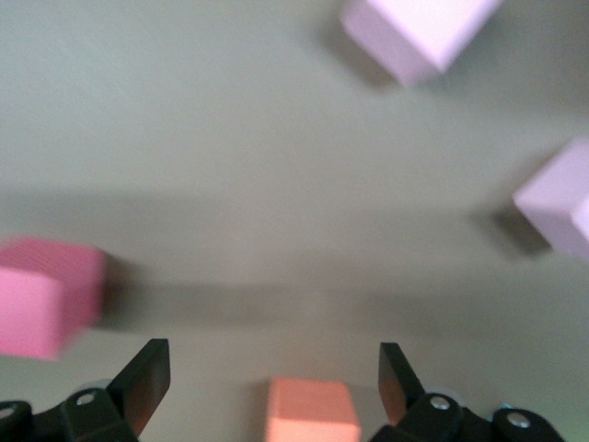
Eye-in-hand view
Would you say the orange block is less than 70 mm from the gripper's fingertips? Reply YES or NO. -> NO
